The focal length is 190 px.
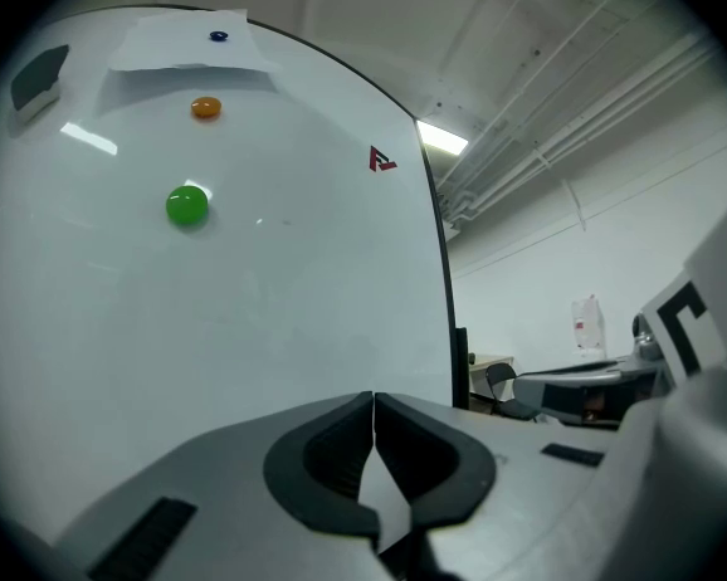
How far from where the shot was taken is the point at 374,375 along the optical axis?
0.180 m

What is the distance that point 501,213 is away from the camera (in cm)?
256.0

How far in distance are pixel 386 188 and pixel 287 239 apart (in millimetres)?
179

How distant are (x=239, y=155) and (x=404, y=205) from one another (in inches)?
8.87

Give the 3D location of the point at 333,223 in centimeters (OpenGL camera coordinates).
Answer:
(-3.0, 6.9, -18.8)

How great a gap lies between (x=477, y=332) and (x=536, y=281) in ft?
4.353

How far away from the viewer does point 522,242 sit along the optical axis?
218.3 cm

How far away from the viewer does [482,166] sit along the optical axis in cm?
219.6

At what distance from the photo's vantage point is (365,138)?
10.04 inches

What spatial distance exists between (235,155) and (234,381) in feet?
0.607

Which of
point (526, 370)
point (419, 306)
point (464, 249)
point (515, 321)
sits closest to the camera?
point (419, 306)

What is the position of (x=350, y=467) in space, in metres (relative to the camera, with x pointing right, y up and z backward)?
(-0.008, -0.088, -0.073)

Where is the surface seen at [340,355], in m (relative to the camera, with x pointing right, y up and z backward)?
(-0.021, -0.058, -0.163)

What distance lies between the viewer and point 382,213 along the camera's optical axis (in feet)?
0.788

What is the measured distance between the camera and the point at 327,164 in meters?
0.197

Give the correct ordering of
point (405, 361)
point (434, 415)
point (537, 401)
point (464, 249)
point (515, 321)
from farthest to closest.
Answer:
point (464, 249), point (515, 321), point (405, 361), point (537, 401), point (434, 415)

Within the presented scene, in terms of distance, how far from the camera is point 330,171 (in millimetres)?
197

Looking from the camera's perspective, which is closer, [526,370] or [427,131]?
[427,131]

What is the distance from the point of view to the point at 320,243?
173mm

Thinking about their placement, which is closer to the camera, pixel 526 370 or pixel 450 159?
pixel 526 370

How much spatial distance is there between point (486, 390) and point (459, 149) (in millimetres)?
3413

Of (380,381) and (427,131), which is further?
(427,131)

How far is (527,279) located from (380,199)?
289.0 cm
